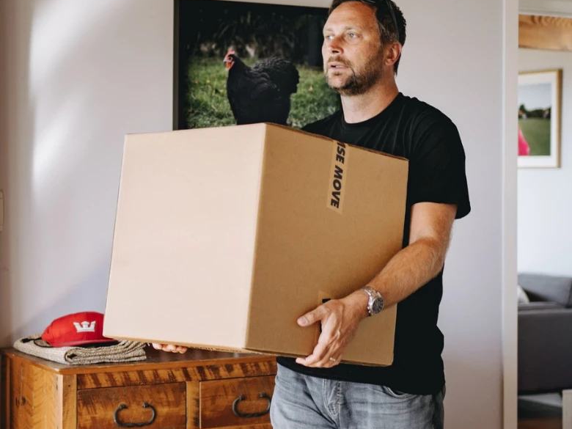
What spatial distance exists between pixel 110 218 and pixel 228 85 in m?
0.55

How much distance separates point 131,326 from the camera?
6.19 ft

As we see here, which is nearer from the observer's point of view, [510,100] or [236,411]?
[236,411]

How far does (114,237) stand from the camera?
1.89 metres

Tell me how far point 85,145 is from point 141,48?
0.34 m

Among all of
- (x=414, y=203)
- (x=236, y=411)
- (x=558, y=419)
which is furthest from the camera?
(x=558, y=419)

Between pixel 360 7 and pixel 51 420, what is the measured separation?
1.26m

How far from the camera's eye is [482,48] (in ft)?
12.5

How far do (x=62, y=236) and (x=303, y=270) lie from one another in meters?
1.40

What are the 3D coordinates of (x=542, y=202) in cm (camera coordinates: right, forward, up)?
(177, 780, 8)

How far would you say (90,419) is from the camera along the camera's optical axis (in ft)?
8.74

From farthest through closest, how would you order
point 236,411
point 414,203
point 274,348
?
point 236,411
point 414,203
point 274,348

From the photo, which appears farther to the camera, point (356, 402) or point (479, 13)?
point (479, 13)

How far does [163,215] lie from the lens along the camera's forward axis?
1869mm

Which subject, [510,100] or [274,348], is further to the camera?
[510,100]

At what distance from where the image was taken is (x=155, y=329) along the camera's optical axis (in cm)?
186

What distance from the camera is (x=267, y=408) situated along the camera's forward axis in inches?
114

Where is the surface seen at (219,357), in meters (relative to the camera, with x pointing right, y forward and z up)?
(-0.17, 2.88, -0.37)

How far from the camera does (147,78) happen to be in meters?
3.20

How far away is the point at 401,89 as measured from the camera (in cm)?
367

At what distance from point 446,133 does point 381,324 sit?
1.38 ft

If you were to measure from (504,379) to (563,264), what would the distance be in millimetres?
3933

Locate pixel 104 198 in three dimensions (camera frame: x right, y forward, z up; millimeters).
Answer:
(-525, 3150, 46)
